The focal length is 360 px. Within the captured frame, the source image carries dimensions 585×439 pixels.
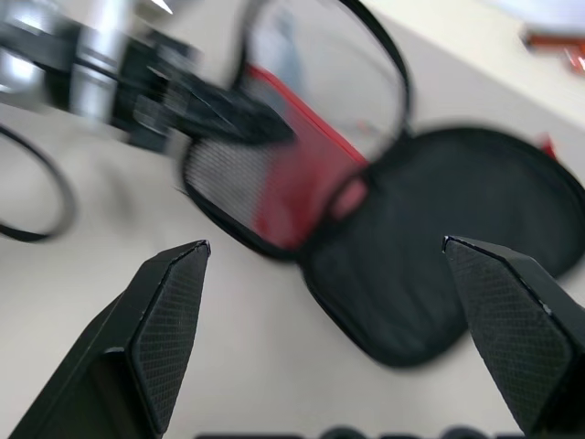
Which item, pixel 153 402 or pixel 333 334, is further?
pixel 333 334

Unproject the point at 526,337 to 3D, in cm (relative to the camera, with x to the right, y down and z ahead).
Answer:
(4.6, 2.2, 6.9)

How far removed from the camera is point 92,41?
0.175 metres

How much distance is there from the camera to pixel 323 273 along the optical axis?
0.242 m

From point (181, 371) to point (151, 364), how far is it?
18 mm

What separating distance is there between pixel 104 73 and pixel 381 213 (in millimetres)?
191

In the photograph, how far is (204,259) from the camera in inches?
4.05

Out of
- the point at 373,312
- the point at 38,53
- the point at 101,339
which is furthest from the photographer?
the point at 373,312

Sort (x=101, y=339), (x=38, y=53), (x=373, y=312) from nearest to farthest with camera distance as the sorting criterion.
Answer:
(x=101, y=339) < (x=38, y=53) < (x=373, y=312)

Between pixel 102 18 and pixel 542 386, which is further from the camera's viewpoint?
pixel 102 18

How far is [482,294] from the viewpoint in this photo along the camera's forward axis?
0.085 m

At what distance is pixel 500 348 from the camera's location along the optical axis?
78 millimetres

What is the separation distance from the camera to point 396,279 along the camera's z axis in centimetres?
24.3

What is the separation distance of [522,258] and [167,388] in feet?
0.262

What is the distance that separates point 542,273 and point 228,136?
171 mm

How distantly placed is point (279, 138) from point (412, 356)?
0.158 m

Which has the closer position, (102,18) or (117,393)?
(117,393)

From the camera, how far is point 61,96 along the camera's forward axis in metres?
0.182

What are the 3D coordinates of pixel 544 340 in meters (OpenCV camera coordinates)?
(0.046, 0.022, 0.064)

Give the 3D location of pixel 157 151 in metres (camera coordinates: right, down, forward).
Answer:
(-0.074, -0.039, 0.204)

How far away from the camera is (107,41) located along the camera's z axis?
0.581 ft

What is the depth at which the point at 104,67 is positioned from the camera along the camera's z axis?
0.178 meters
